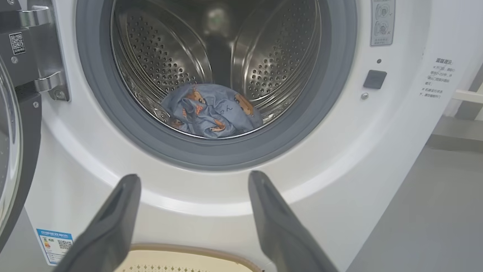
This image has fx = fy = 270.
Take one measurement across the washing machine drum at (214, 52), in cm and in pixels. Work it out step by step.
True size ~ 31.7 cm
Edge pixels: (80, 52), (352, 52)
Size in the image = 352 - 80 = 272 px
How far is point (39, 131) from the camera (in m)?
0.325
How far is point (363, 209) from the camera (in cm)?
40.1
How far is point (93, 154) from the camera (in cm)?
40.1
